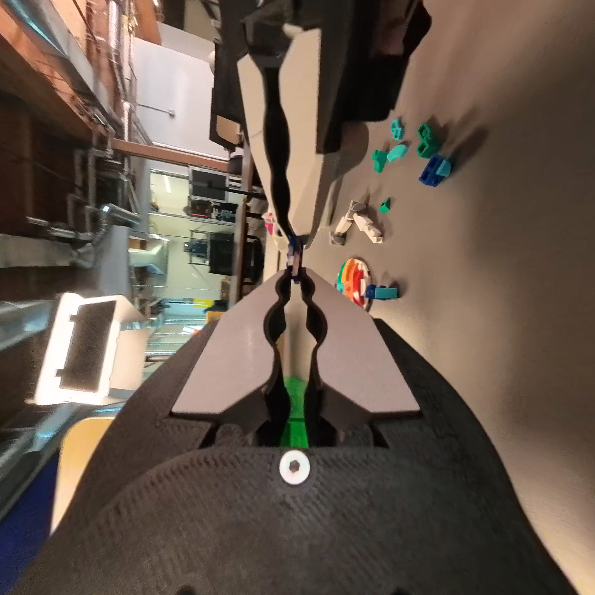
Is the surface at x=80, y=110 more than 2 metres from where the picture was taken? Yep.
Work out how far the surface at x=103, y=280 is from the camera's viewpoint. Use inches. Estimated at 173.0 inches.
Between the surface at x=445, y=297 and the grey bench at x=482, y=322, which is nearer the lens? Going with the grey bench at x=482, y=322.
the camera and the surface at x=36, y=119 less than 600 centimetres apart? Yep.
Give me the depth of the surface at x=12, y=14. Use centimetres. I'd estimate 226.2 centimetres.
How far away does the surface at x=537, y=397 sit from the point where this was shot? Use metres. Approximately 0.107 metres.
